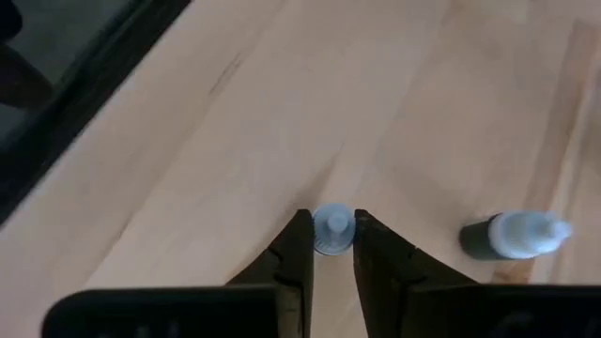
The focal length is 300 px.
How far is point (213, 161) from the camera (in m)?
0.152
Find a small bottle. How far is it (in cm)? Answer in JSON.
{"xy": [520, 235], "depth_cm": 10.7}
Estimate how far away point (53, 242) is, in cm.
13.9
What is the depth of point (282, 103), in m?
0.162
